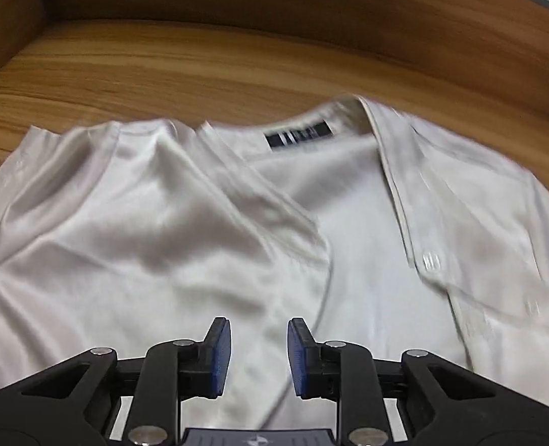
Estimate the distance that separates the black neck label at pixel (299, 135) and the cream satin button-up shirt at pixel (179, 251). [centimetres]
12.9 cm
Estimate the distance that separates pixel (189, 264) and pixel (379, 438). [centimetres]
19.6 cm
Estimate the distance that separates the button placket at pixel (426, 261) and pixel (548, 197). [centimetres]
14.9 cm
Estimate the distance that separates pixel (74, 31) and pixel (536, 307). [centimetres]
60.0 cm
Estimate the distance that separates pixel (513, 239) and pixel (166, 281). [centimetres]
24.8 cm
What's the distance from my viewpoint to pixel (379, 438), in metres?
0.054 m
